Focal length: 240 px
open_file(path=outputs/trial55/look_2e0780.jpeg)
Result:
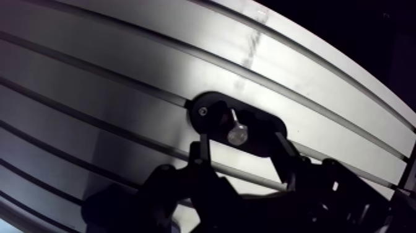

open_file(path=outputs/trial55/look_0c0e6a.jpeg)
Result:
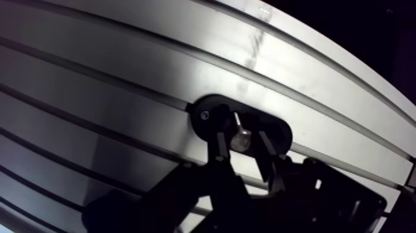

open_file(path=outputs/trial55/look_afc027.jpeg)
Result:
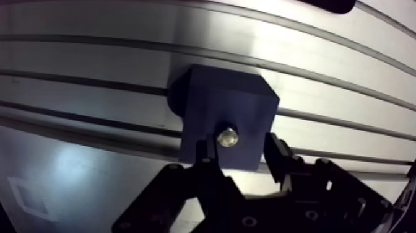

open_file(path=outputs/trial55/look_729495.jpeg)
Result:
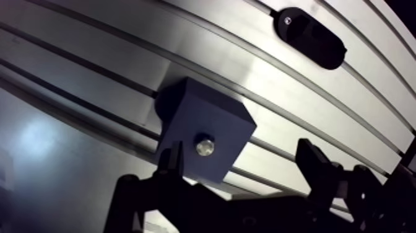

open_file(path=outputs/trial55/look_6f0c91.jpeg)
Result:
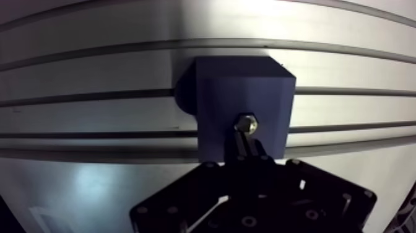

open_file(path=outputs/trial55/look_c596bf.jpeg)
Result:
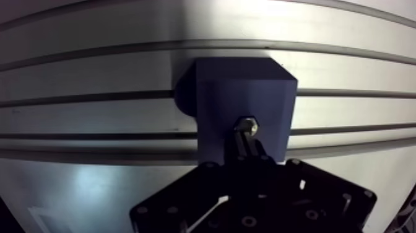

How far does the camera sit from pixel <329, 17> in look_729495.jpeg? The distance between the camera and pixel <329, 17> in look_729495.jpeg comes out to 9.6 inches.
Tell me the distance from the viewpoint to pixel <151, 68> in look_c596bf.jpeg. Looking through the camera, pixel <151, 68> in look_c596bf.jpeg is about 8.9 inches away.
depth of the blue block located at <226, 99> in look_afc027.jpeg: The distance between the camera and the blue block located at <226, 99> in look_afc027.jpeg comes out to 7.3 inches.
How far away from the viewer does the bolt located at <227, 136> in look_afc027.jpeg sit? The z-distance from the camera to the bolt located at <227, 136> in look_afc027.jpeg is 7.5 inches.
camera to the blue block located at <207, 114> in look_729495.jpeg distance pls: The blue block located at <207, 114> in look_729495.jpeg appears at a camera distance of 8.4 inches.
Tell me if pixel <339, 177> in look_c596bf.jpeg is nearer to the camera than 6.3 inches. Yes.
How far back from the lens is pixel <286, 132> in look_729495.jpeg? Along the camera's viewing axis, pixel <286, 132> in look_729495.jpeg is 11.8 inches out.
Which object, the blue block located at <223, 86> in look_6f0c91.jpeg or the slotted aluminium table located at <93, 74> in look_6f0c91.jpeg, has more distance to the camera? Comparing the blue block located at <223, 86> in look_6f0c91.jpeg with the slotted aluminium table located at <93, 74> in look_6f0c91.jpeg, the object at greater depth is the slotted aluminium table.
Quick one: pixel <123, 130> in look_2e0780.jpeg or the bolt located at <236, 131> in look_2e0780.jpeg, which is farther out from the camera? Of the bolt located at <236, 131> in look_2e0780.jpeg and pixel <123, 130> in look_2e0780.jpeg, the one farther from the camera is pixel <123, 130> in look_2e0780.jpeg.
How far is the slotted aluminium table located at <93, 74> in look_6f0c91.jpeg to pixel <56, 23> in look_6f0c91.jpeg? Measured in 3D, the distance from the slotted aluminium table located at <93, 74> in look_6f0c91.jpeg to pixel <56, 23> in look_6f0c91.jpeg is 2.8 inches.
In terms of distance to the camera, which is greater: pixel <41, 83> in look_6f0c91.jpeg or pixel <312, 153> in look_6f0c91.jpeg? From the camera's viewpoint, the farther of pixel <41, 83> in look_6f0c91.jpeg and pixel <312, 153> in look_6f0c91.jpeg is pixel <312, 153> in look_6f0c91.jpeg.
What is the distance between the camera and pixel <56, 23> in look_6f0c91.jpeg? Pixel <56, 23> in look_6f0c91.jpeg sits 8.0 inches from the camera.
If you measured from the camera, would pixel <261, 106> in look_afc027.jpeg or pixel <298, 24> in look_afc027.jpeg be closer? Looking at pixel <261, 106> in look_afc027.jpeg and pixel <298, 24> in look_afc027.jpeg, the camera sits closer to pixel <261, 106> in look_afc027.jpeg.
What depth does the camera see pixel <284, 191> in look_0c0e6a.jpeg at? Measured from the camera, pixel <284, 191> in look_0c0e6a.jpeg is 4.1 inches away.
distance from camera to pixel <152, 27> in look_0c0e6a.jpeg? Relative to the camera, pixel <152, 27> in look_0c0e6a.jpeg sits at a depth of 8.0 inches.
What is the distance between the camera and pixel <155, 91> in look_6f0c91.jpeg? Pixel <155, 91> in look_6f0c91.jpeg lies at roughly 9.7 inches from the camera.
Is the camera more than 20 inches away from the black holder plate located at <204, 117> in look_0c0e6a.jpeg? No.
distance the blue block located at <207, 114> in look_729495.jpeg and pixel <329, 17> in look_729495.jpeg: Between the blue block located at <207, 114> in look_729495.jpeg and pixel <329, 17> in look_729495.jpeg, the distance is 7.8 inches.
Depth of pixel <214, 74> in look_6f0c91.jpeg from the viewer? From the lens, pixel <214, 74> in look_6f0c91.jpeg is about 6.8 inches away.
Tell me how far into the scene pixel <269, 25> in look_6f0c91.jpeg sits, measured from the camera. Pixel <269, 25> in look_6f0c91.jpeg has a depth from the camera of 8.3 inches.
